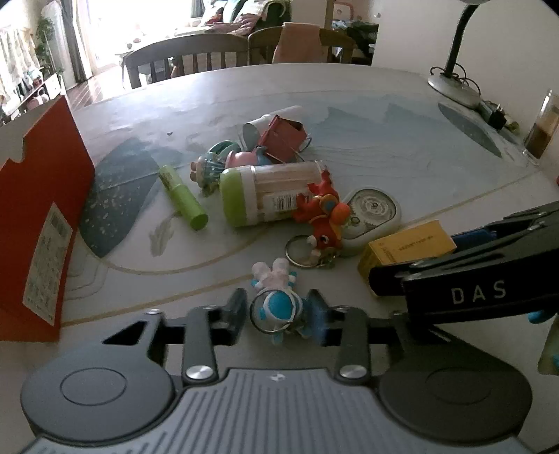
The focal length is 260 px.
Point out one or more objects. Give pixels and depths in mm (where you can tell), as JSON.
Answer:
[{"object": "open red cardboard box", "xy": [38, 223]}, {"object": "green tube", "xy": [182, 197], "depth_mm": 211}, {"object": "glass", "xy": [539, 134]}, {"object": "green-capped toothpick jar", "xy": [269, 194], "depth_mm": 184}, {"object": "red dragon keychain", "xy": [321, 217], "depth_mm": 178}, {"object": "small blue-and-white figurine keychain", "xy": [275, 302], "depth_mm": 153}]

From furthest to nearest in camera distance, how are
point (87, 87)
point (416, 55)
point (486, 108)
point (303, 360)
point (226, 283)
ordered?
point (87, 87), point (416, 55), point (486, 108), point (226, 283), point (303, 360)

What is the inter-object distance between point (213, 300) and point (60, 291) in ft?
0.453

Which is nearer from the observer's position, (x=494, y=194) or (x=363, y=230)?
(x=363, y=230)

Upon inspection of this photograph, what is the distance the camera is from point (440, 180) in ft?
0.886

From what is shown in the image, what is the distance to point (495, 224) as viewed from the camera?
141 millimetres

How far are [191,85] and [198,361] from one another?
1.599 feet

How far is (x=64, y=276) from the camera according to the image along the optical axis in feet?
0.558

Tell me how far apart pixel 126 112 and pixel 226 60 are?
63.1 centimetres

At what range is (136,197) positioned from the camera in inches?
9.11

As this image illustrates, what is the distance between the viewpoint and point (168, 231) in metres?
0.208

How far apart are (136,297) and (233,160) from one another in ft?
0.453

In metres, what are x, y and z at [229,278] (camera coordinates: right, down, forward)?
(-0.034, 0.032, 0.184)

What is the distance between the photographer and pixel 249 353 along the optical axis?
152 millimetres

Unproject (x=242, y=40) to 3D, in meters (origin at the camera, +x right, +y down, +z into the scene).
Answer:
(-0.119, -0.663, 0.714)

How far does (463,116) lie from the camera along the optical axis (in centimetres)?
42.4

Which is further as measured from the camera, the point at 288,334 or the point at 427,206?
the point at 427,206

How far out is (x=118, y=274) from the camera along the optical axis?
18.0 cm
